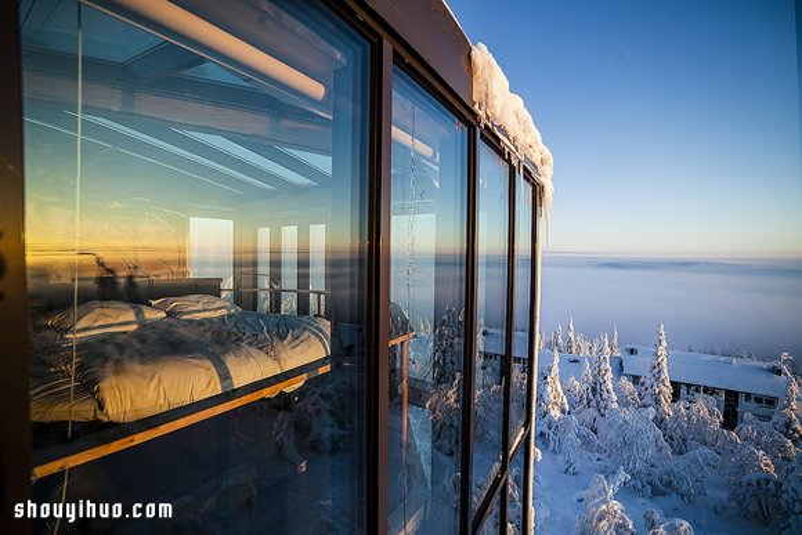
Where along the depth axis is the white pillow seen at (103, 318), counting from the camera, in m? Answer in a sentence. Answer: The camera depth at the white pillow seen at (103, 318) is 2.09 m.
